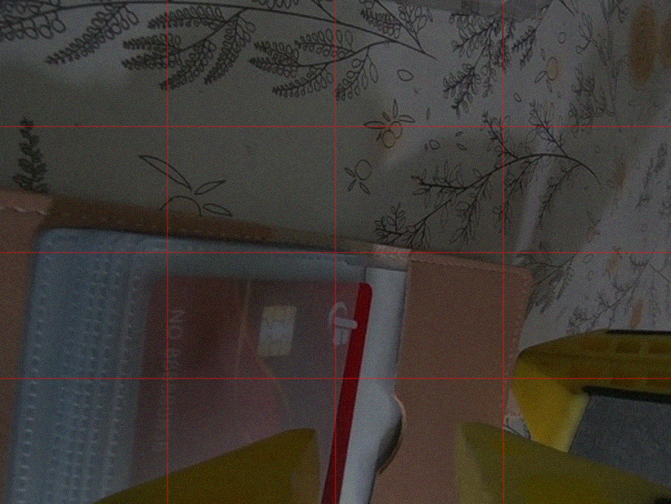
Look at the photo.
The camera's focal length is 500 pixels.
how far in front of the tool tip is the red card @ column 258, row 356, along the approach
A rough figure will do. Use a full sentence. The red card @ column 258, row 356 lies ahead of the gripper tips, along the gripper axis, by 19 millimetres.
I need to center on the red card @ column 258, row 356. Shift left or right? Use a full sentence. Relative to the gripper, the red card @ column 258, row 356 is on the left.
